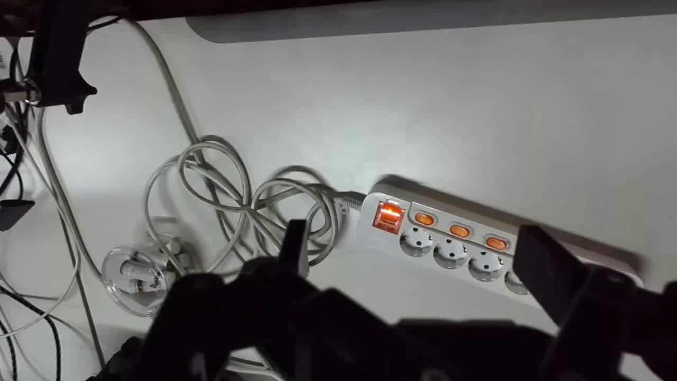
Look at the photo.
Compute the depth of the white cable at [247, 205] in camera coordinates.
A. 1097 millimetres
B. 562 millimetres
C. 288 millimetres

B. 562 millimetres

